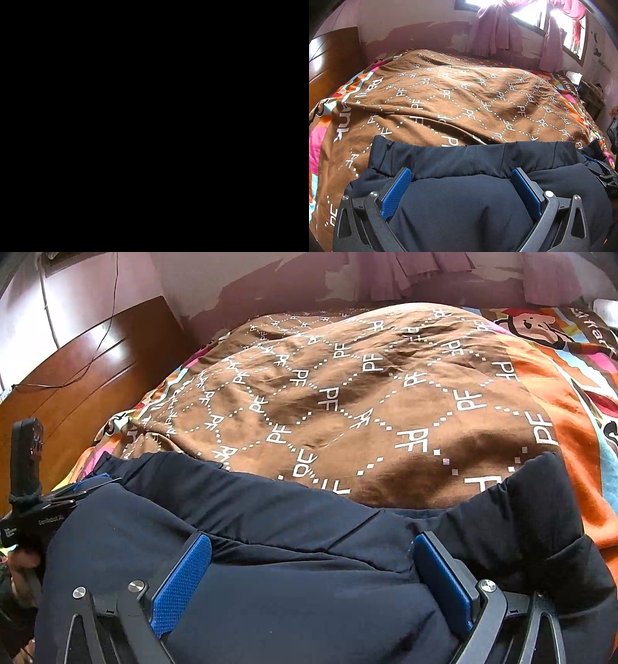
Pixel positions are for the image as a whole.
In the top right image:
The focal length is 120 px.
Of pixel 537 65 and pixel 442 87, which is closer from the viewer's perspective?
pixel 442 87

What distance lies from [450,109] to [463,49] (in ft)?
2.873

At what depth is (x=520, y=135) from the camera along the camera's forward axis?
24.7cm

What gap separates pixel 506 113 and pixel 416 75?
0.278 metres

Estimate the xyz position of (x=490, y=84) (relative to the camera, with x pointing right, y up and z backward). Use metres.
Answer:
(0.088, 0.157, -0.335)

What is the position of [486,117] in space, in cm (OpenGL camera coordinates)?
(5.4, 3.8, -25.4)

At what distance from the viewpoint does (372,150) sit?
0.402 ft

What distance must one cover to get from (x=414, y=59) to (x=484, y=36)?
0.584 metres

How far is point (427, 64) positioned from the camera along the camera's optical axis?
1.663 ft

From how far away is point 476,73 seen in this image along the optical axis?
358mm

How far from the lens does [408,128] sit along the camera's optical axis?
170mm

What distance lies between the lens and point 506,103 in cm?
30.0

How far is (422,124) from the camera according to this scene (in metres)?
0.185

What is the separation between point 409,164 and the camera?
12.7 centimetres

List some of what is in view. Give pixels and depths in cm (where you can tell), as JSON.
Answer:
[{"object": "peeling wall", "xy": [424, 33]}, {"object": "dark navy garment", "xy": [463, 203]}, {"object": "bright window", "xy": [530, 14]}, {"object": "brown patterned blanket", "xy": [463, 96], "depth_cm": 26.9}, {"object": "wooden headboard", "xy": [329, 58]}]

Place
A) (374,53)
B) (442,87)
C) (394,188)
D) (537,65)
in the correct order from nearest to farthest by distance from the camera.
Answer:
1. (394,188)
2. (442,87)
3. (374,53)
4. (537,65)

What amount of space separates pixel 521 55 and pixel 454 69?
0.883m

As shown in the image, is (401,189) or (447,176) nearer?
(401,189)
